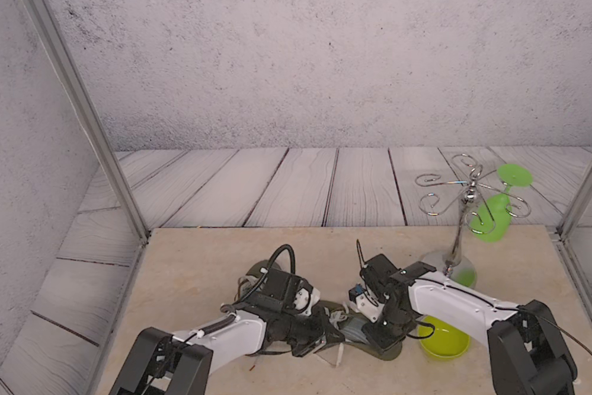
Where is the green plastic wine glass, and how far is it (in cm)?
(486, 225), 103.4 cm
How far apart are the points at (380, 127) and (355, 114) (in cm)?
6.6
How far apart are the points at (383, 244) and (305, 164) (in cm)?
30.0
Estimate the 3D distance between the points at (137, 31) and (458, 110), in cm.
68.7
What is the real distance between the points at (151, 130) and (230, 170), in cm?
20.1
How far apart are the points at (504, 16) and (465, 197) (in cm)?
34.8
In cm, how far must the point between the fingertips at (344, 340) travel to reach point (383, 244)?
37.3
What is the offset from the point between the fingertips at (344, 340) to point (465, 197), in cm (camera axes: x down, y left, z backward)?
-29.3, -24.6, 1.1
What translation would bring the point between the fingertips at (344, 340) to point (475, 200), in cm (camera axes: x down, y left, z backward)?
-28.7, -26.7, 1.0
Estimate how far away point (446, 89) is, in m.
0.972
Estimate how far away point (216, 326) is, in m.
0.592
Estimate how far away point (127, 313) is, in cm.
107.2
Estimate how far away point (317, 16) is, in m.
0.863
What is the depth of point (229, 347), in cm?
61.5
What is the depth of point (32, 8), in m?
0.811
